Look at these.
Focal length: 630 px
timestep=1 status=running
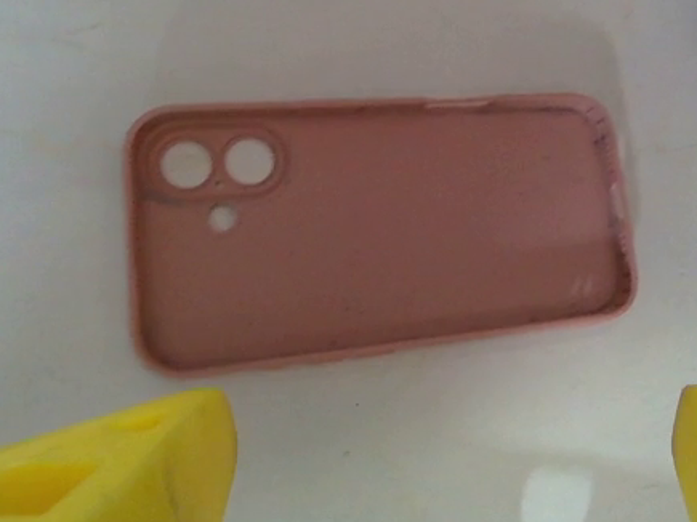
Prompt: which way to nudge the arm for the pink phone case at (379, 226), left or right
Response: Left.

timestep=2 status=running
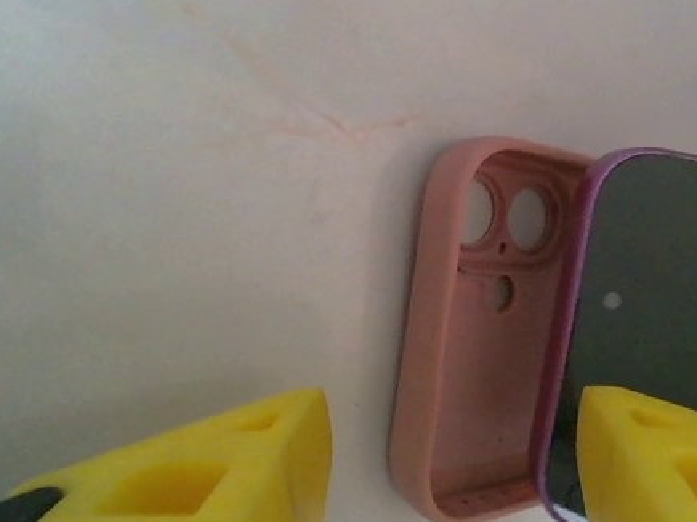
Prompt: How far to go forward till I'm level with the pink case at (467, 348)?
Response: 0.031 metres.

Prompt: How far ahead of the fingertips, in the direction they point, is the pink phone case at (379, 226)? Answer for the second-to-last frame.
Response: 0.097 metres.

